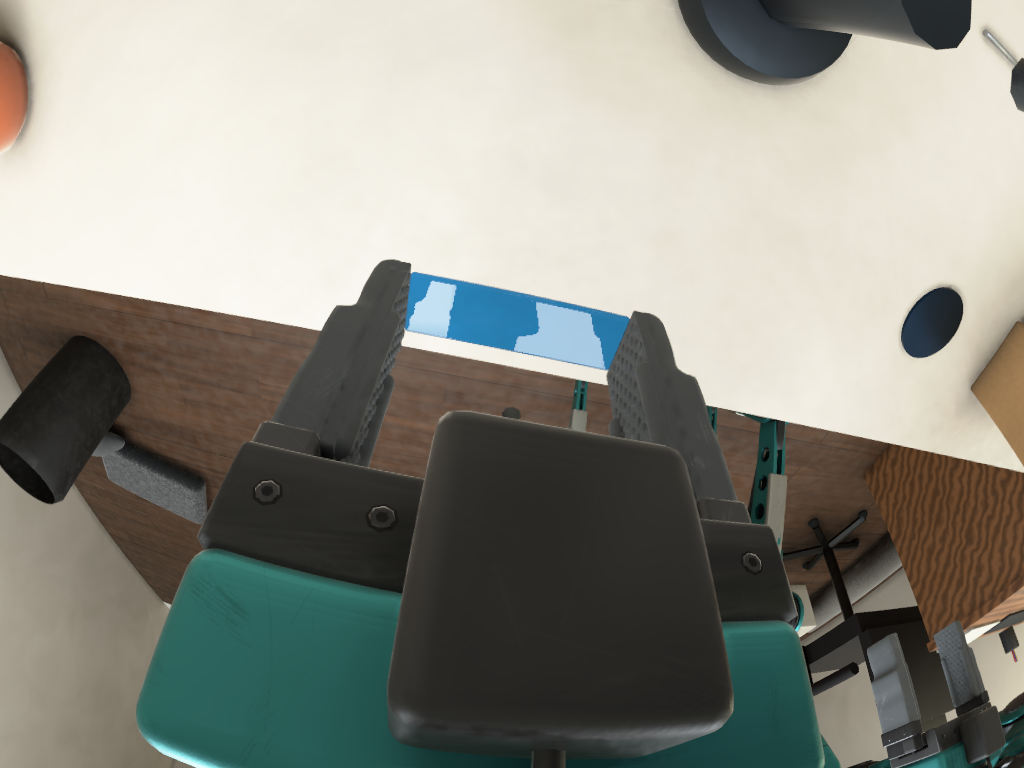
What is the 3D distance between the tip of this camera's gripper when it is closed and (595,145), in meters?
0.154

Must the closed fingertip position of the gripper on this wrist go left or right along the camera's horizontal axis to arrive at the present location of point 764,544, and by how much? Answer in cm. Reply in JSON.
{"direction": "right", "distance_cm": 4.4}

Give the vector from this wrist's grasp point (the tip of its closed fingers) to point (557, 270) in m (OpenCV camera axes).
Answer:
(0.028, -0.052, 0.148)

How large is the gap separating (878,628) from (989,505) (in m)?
0.580

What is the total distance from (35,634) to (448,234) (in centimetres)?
308.4

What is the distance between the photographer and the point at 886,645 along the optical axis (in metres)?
0.257

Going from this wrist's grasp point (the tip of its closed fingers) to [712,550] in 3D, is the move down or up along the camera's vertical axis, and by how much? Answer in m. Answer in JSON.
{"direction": "down", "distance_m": 0.048}

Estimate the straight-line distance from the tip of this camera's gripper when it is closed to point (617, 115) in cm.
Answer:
16.2

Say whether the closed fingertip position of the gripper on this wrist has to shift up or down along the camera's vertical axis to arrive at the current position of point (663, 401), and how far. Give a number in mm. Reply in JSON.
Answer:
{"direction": "down", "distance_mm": 24}

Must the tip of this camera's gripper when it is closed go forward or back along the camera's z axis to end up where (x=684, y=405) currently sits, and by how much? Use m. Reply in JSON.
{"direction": "back", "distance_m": 0.039}

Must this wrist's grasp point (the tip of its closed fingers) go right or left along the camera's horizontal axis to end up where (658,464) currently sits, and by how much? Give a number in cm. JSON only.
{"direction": "right", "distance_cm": 1.6}

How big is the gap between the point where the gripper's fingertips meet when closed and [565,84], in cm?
16.0

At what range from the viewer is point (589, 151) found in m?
0.254

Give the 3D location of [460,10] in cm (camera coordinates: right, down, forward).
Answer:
(-2.7, -19.3, 20.4)

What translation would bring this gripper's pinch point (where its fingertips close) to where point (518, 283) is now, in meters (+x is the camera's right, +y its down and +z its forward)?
(0.003, -0.045, 0.156)

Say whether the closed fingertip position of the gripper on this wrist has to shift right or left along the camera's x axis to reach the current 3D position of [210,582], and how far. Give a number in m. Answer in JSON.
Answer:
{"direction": "left", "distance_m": 0.040}

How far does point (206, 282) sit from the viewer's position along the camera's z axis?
1.038 ft

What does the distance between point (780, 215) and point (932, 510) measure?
1588mm

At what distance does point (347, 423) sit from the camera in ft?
0.304

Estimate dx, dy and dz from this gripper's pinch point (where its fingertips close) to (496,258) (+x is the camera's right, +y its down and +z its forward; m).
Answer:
(-0.011, -0.058, 0.145)
